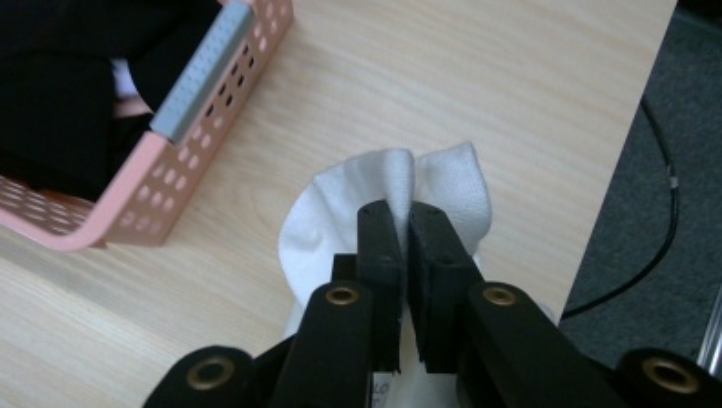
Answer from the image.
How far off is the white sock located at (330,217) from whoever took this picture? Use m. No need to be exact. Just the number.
0.13
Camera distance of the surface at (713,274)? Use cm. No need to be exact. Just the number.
89
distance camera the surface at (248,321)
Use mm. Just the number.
245
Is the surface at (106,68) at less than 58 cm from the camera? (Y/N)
Y
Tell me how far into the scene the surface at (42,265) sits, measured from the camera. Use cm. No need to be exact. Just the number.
25
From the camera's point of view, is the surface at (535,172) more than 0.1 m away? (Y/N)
Y
